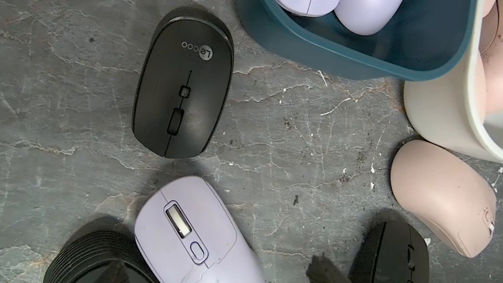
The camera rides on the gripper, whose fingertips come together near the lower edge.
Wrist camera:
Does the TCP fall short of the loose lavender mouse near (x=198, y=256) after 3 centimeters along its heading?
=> Yes
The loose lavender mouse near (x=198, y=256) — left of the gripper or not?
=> Yes
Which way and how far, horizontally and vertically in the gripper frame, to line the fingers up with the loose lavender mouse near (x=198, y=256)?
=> 1.3 centimeters to the left; 5.9 centimeters down
